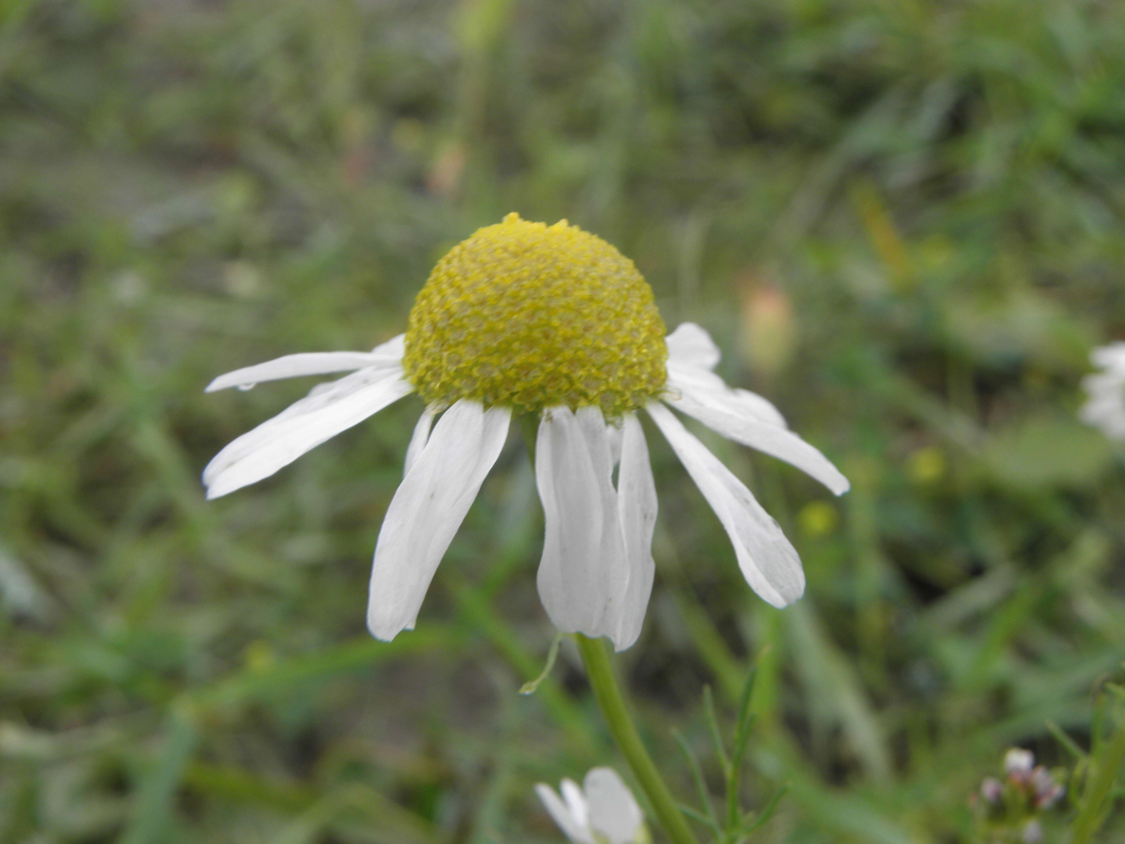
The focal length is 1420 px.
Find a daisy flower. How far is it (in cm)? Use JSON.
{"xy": [582, 407], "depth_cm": 5.2}
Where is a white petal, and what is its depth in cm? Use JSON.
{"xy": [581, 525], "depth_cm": 4.9}
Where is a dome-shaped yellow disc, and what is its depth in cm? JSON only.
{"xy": [535, 324], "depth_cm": 5.2}
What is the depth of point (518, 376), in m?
0.052
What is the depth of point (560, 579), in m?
0.048
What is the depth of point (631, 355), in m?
0.054
